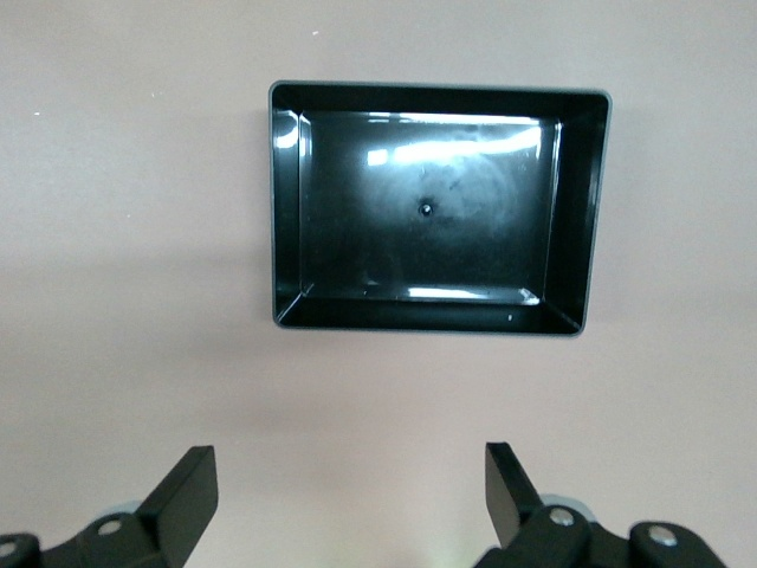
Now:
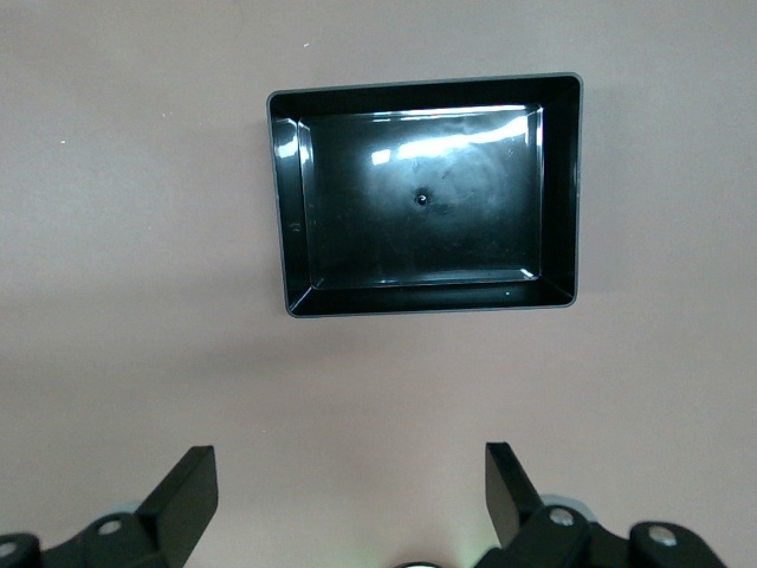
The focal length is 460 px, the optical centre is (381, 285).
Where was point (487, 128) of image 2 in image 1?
[500, 139]
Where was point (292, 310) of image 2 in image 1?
[280, 320]
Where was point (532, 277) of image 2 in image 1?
[536, 301]
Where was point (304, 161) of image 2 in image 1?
[303, 158]
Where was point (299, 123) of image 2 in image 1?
[301, 117]
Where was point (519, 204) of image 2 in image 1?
[528, 223]
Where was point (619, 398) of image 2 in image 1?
[613, 432]
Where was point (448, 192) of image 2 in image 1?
[455, 204]
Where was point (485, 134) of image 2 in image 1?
[497, 144]
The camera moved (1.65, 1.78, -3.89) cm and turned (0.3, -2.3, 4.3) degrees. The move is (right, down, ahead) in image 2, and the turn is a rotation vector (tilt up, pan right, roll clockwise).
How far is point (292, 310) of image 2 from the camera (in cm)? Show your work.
In image 1: (280, 320)
Lens distortion: small
Corrected for the turn = (280, 320) rotated by (-0.3, 2.3, -4.3) degrees = (302, 329)
Parallax in y = 329 - 310 = 19 px
Pixels from centre = 329 - 285 = 44 px
Depth = (focal length * move down - pixels from centre * move ahead) / parallax = (460 * 1.78 - 44 * (-3.89)) / 19 = (818.8 - (-171.16)) / 19 = 989.96 / 19 = 52.1 cm
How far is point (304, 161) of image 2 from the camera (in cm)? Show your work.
In image 1: (303, 158)
Lens distortion: small
Corrected for the turn = (303, 158) rotated by (-0.3, 2.3, -4.3) degrees = (313, 167)
Parallax in x = 313 - 304 = 9 px, too small to triangulate
Depth: about 57.7 cm
